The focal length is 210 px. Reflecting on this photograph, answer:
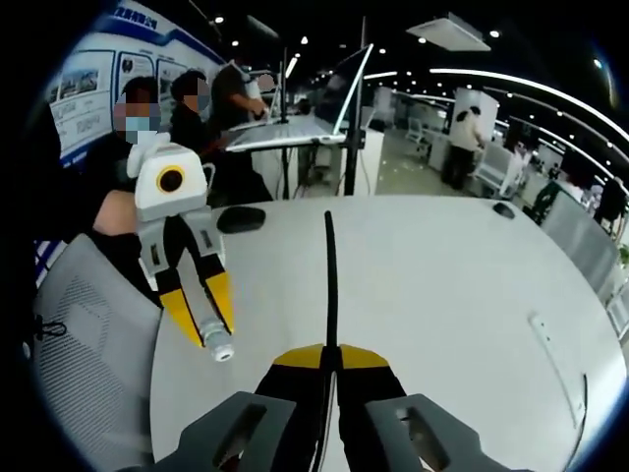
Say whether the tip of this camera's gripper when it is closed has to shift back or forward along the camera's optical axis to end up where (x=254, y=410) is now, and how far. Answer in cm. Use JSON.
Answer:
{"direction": "back", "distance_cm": 7.9}

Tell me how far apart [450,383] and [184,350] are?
0.314 metres

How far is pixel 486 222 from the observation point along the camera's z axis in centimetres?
46.7

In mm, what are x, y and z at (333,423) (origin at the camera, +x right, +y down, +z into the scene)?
(10, 169, 142)

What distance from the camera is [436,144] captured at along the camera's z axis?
3.127 meters

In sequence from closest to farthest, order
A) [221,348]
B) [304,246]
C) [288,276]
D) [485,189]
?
[221,348] → [288,276] → [304,246] → [485,189]

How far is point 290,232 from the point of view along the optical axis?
37.9 centimetres

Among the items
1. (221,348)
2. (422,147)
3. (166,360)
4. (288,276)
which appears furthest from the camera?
(422,147)

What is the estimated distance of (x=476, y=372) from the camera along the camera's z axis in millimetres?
168

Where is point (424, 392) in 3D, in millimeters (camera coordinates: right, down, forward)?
(108, 159, 162)

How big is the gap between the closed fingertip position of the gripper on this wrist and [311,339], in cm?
10.5

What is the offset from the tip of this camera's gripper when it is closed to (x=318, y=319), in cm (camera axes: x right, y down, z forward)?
(-0.9, 2.8, 11.5)

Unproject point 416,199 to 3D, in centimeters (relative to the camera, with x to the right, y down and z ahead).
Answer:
(26.0, -12.6, 53.0)

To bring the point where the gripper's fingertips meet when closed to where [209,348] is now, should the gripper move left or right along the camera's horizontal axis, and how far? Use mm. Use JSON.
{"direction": "left", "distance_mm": 86}

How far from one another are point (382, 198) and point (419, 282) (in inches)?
11.28

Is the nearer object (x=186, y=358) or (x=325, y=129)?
(x=186, y=358)

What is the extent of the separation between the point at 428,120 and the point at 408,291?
5.132 meters

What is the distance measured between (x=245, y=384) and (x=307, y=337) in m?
0.090

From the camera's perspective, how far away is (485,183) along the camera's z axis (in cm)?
192.9

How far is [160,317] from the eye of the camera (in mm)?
221

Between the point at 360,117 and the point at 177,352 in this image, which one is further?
the point at 360,117

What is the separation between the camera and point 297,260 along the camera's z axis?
12.70 inches

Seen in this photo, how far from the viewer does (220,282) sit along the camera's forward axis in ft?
0.513

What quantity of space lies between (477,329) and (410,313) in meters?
0.112

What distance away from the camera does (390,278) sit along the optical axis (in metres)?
0.298

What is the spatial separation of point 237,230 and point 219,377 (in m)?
0.265

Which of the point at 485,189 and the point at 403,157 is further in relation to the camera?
the point at 403,157
